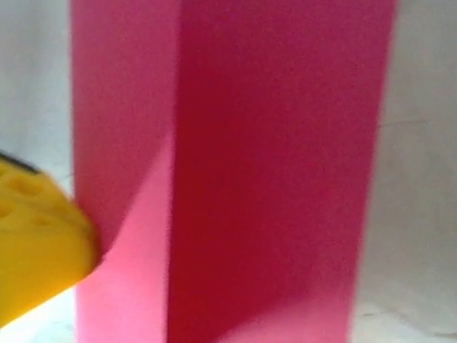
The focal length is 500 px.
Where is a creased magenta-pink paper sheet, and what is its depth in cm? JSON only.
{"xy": [227, 70], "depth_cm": 15.3}
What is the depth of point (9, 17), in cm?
26.3
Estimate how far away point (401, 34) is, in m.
0.112
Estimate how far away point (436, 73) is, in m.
0.108
